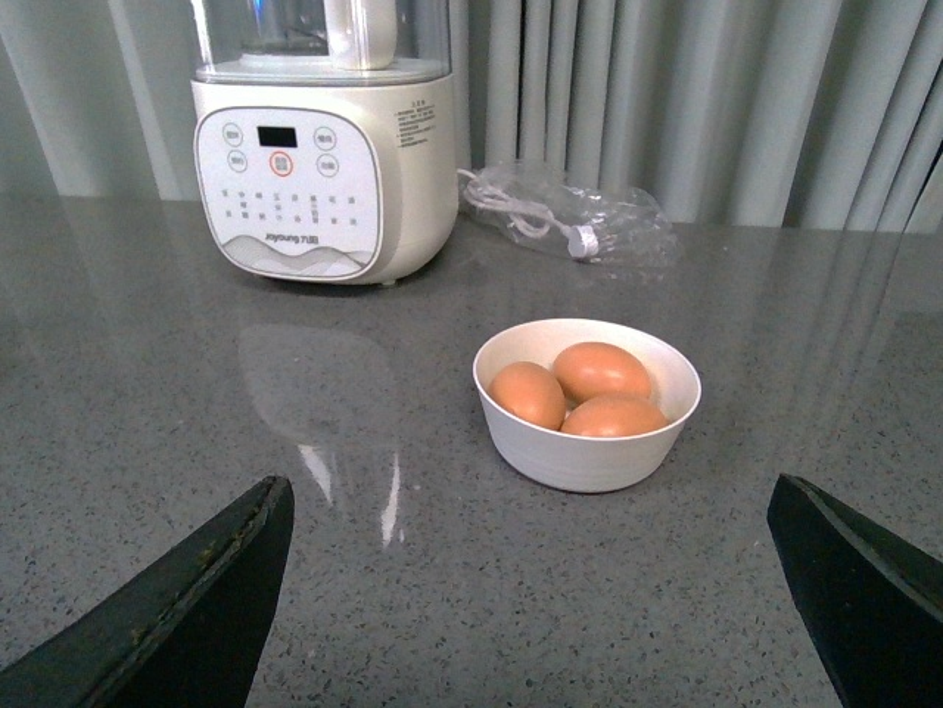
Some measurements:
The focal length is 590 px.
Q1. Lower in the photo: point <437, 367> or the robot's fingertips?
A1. the robot's fingertips

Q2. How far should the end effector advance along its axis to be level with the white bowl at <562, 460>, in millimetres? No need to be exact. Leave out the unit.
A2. 143

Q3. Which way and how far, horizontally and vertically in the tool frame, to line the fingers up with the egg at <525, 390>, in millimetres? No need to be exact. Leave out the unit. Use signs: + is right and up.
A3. (19, -97)

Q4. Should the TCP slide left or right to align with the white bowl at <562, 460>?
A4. right

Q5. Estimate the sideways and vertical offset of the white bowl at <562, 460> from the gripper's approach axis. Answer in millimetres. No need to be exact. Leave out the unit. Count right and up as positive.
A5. (34, -112)

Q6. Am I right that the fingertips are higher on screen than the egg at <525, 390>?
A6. no

